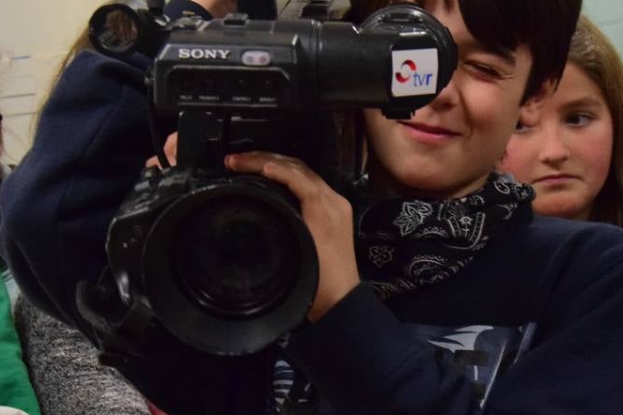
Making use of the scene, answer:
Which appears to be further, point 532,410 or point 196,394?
point 196,394

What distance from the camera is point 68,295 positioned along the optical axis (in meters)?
1.08

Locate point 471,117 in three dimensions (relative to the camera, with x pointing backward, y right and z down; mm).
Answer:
(-1056, 130, -73)

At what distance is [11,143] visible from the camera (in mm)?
2604

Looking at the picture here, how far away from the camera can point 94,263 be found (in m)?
1.07

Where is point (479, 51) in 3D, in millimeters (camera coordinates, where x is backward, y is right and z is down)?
(-1067, 139, -130)

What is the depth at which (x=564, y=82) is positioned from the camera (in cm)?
172

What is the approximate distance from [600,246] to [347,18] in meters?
0.29

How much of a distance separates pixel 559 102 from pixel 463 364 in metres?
0.78

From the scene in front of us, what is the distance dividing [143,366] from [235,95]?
0.35 meters

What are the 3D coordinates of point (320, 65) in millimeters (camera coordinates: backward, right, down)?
(-861, 6, -94)

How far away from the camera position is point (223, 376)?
44.3 inches

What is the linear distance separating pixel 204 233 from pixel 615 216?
0.99 metres

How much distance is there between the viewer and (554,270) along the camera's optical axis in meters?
1.04

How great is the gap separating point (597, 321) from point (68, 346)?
811 mm

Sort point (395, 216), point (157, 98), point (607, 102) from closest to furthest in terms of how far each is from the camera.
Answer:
point (157, 98) → point (395, 216) → point (607, 102)

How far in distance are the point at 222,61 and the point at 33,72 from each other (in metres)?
1.76

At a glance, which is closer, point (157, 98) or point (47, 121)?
point (157, 98)

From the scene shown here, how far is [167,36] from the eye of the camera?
3.00 feet

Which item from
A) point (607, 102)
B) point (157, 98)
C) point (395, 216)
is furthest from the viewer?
point (607, 102)

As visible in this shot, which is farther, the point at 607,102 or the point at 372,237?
the point at 607,102

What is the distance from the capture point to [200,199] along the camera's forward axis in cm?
84

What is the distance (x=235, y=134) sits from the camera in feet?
3.01
